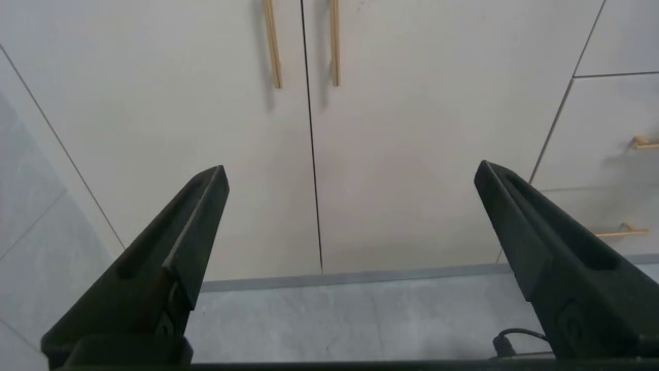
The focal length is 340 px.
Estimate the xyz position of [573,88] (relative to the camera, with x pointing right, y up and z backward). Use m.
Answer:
(0.383, 0.155, -0.518)

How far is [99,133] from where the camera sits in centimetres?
49.7

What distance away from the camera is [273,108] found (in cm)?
49.8

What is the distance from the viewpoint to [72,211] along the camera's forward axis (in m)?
0.562

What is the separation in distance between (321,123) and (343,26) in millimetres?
141

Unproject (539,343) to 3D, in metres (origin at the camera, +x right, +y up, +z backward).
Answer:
(0.455, -0.337, -0.713)

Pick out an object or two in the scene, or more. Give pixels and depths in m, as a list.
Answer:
- double cabinet doors (412, 154): 0.568 m
- floor (341, 309): 0.770 m

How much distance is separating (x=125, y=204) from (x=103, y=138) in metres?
0.131

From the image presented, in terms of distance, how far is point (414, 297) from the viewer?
2.597 feet

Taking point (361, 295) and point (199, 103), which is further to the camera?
point (361, 295)

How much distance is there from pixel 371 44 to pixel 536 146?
354 millimetres

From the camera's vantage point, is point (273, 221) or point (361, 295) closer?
point (273, 221)

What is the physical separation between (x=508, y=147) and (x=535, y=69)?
0.135m

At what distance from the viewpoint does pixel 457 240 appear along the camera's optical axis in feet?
2.338

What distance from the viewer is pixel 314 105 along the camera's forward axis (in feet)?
1.641

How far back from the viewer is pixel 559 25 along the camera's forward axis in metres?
0.457

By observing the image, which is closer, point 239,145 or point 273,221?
point 239,145

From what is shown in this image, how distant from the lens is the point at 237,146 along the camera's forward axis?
53.2 cm
